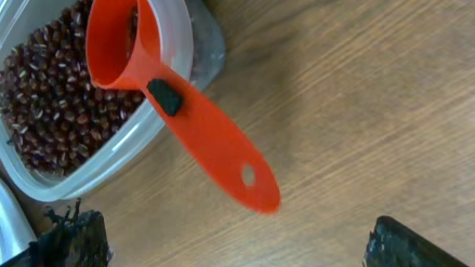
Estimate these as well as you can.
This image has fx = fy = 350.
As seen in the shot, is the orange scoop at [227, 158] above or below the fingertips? In the shot, the orange scoop at [227, 158] is above the fingertips.
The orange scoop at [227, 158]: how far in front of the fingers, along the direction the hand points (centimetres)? Looks like 3.0 centimetres.
